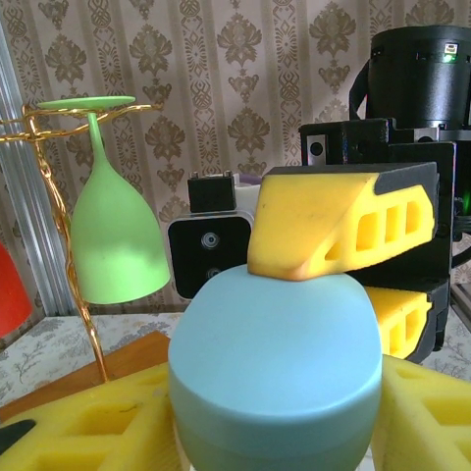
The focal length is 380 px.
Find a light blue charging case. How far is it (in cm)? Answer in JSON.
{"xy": [275, 358], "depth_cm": 6.5}
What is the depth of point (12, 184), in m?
0.65
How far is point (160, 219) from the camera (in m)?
0.68
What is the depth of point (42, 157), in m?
0.38
